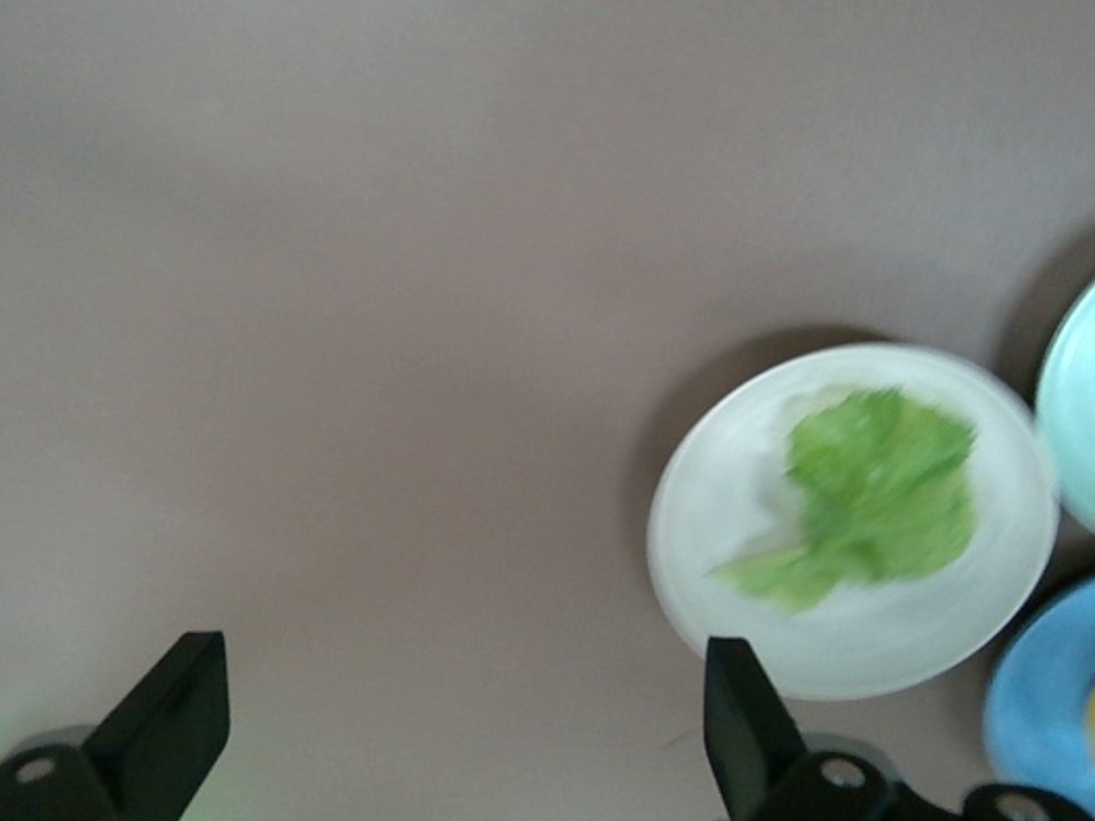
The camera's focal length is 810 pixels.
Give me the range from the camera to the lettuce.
~0.470 m
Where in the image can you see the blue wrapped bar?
I don't see the blue wrapped bar anywhere in the frame.
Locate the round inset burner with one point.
The camera can't see the round inset burner from here.
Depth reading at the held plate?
I can't find the held plate in this picture.
